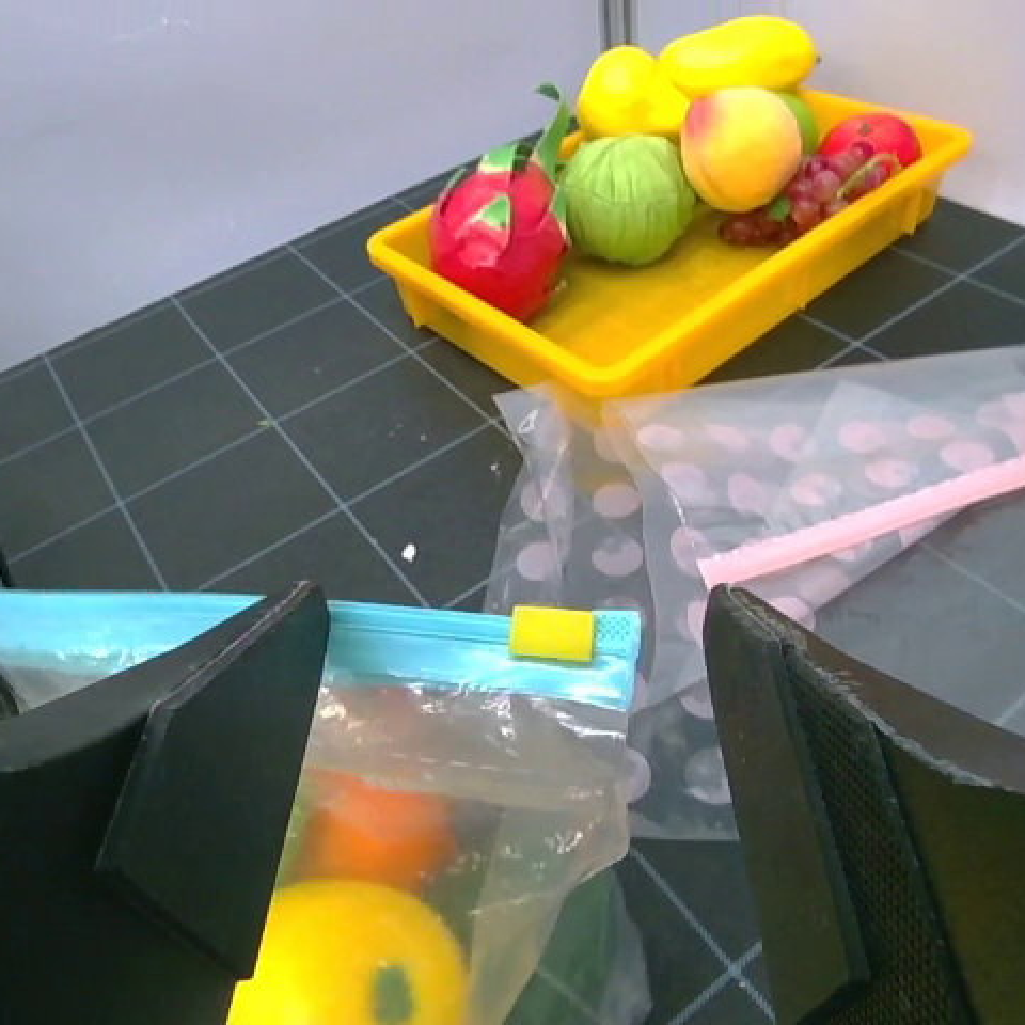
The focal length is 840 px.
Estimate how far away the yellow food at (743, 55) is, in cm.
64.1
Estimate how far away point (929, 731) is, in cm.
8.7
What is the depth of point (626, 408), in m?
0.45
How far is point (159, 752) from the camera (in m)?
0.08
